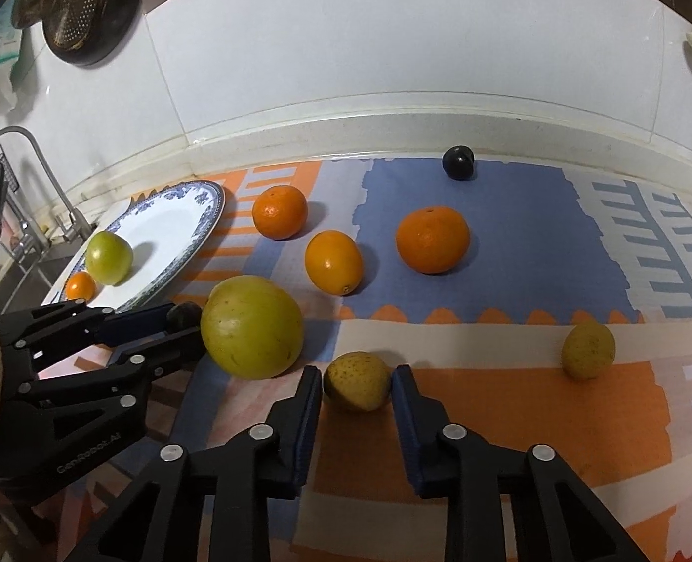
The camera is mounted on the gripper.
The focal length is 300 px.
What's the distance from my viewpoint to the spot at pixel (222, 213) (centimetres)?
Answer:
about 25.9 cm
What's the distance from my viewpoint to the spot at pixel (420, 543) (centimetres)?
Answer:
about 7.9 cm
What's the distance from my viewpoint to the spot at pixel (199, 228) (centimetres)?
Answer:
about 23.2 cm
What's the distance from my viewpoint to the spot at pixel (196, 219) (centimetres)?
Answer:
about 25.4 cm
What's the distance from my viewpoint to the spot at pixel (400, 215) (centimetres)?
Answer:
about 21.2 cm
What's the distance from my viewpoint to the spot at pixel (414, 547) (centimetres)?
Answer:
about 7.8 cm
